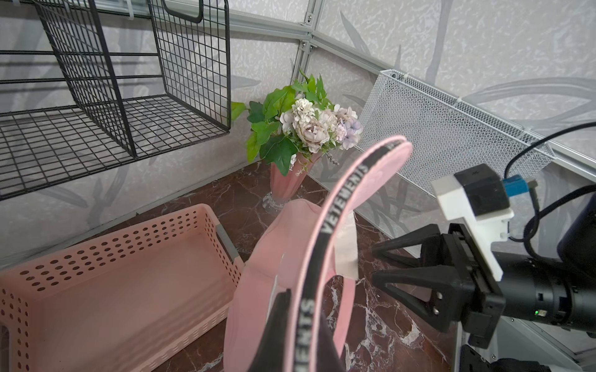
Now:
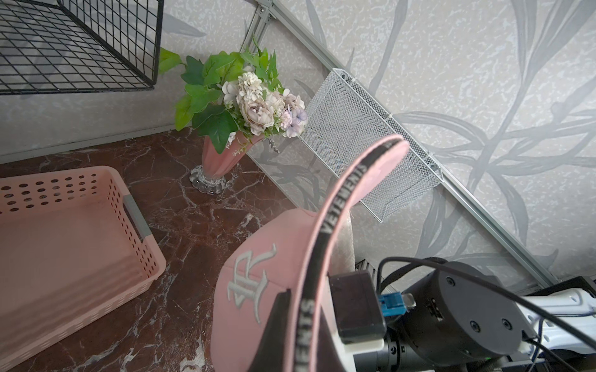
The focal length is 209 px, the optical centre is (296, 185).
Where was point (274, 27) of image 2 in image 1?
[316, 55]
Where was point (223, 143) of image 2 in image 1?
[286, 166]
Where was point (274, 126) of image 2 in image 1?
[330, 141]
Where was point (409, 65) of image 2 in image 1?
[471, 39]
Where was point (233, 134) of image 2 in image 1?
[294, 156]
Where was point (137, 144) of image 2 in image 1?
[220, 183]
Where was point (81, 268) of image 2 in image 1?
[192, 288]
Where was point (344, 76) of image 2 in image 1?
[394, 75]
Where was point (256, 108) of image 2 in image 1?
[311, 128]
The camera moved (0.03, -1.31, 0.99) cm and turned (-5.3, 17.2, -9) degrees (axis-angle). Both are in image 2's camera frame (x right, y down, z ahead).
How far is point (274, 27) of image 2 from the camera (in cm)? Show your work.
Match in image 1: (316, 55)
Lens distortion: small, but non-square pixels can throw off triangulation
Depth ≈ 61.5 cm
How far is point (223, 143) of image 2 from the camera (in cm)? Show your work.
Match in image 1: (286, 166)
Lens distortion: small
With the camera's turn undone = (286, 166) rotated by (5.3, -17.2, 9) degrees = (225, 138)
Disparity in y = 138 − 143 = -5 px, too small to triangulate
Depth ≈ 33.7 cm
